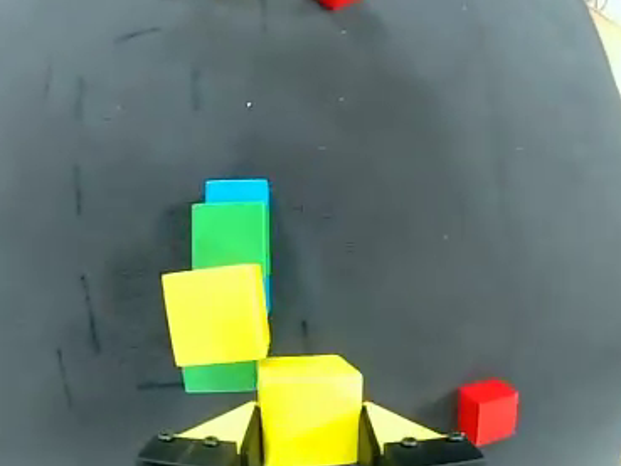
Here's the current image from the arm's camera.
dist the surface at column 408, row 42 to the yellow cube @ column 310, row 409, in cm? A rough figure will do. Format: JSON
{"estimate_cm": 23}
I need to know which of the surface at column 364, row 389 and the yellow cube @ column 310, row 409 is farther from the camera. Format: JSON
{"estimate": "surface at column 364, row 389"}
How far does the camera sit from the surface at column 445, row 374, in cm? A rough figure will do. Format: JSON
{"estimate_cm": 20}
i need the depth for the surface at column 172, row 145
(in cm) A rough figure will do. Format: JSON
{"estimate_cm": 20}
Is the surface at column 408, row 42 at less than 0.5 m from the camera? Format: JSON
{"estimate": true}
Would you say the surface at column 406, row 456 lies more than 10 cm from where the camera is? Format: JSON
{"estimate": false}
